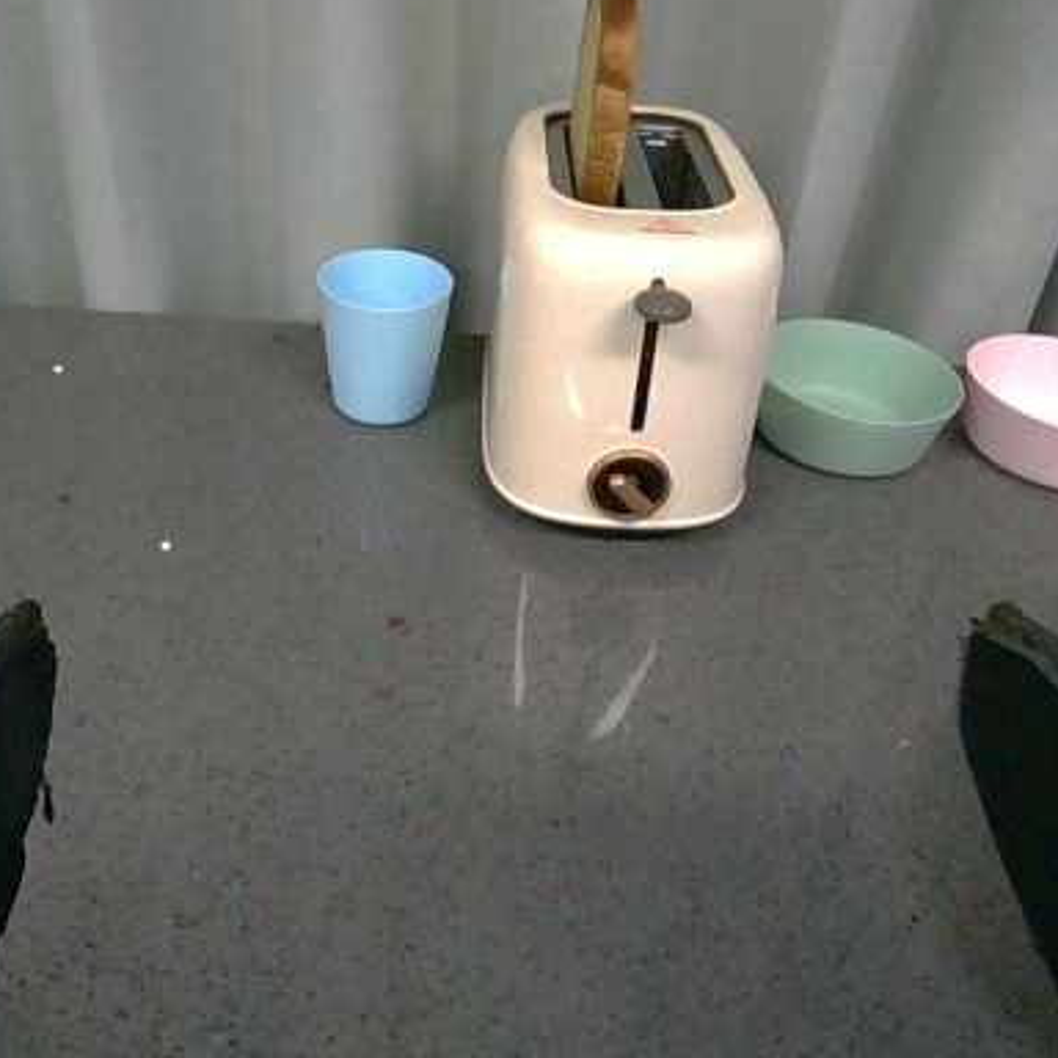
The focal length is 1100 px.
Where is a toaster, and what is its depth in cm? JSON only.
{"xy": [635, 320], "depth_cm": 48.4}
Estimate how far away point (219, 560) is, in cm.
53.5
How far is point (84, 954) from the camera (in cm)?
36.1
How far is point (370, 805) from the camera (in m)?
0.41
